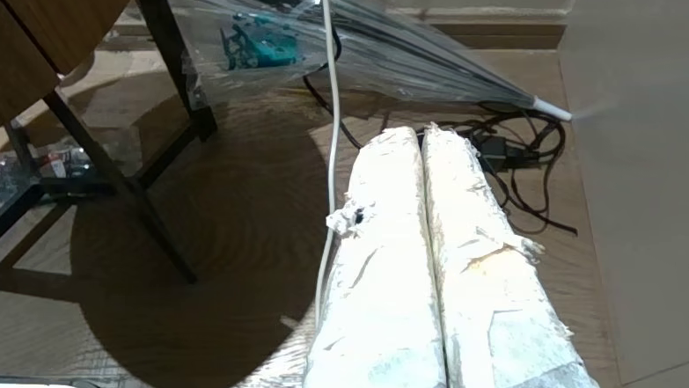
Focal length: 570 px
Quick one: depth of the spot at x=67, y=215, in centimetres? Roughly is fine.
Looks like 78cm.

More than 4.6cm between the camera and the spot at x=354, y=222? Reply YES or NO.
YES

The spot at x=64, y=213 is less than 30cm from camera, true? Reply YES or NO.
NO

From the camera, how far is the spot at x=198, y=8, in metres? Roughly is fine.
Around 0.74m.

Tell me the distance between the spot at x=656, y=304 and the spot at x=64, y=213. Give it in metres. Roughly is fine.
~0.74m

